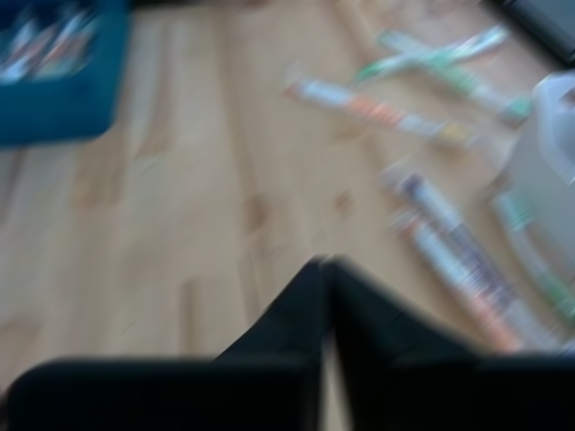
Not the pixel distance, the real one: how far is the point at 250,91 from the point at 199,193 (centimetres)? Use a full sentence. The actual distance between the point at 250,91 and the point at 199,193 is close to 13.8cm.
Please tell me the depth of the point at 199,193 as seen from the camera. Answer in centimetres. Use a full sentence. The image puts the point at 199,193 at a depth of 31.3cm.
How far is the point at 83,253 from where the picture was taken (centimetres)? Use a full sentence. The scene depth at the point at 83,253 is 28.2cm.
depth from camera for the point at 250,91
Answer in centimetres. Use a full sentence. The estimated depth of the point at 250,91 from the camera is 39.4cm.
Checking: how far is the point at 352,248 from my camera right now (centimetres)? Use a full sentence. Judging by eye, the point at 352,248 is 27.8cm from the camera.
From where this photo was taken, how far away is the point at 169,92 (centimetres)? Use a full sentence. In this image, the depth of the point at 169,92 is roughly 39.5cm.
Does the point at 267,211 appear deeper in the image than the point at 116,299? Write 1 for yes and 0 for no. 1
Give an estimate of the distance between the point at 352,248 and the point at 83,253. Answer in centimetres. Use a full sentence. The 3D distance between the point at 352,248 and the point at 83,253 comes to 19.3cm.
